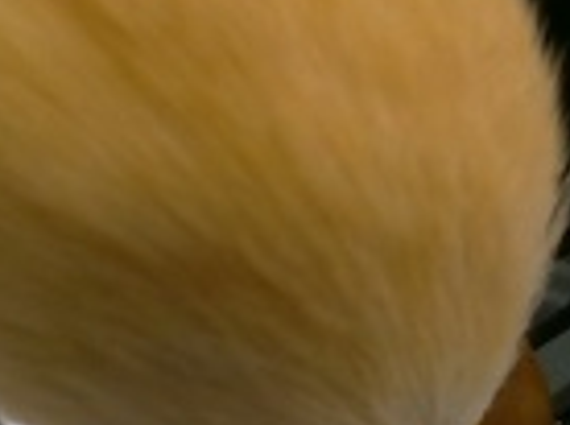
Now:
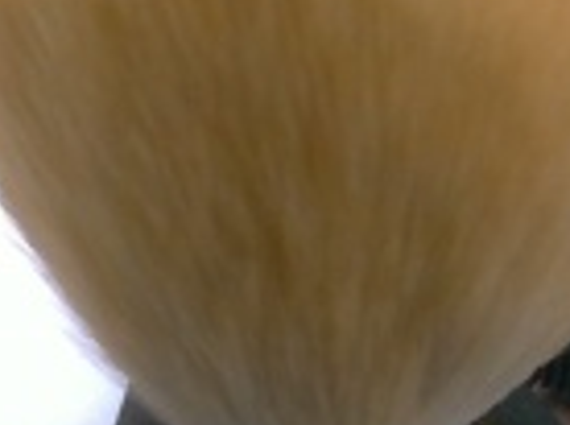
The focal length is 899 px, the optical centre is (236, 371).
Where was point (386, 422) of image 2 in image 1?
moved
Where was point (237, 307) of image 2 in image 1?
moved
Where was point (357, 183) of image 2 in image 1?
moved
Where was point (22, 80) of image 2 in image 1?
moved
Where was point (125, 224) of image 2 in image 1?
moved
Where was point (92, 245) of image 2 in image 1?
moved
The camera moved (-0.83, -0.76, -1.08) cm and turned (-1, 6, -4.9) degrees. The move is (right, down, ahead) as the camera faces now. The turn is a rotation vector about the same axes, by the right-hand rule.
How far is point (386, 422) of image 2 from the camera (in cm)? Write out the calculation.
Match in image 1: it moved, so can't triangulate
Depth ≈ 6.7 cm
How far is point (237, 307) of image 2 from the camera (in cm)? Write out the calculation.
Match in image 1: it moved, so can't triangulate
Depth ≈ 6.2 cm
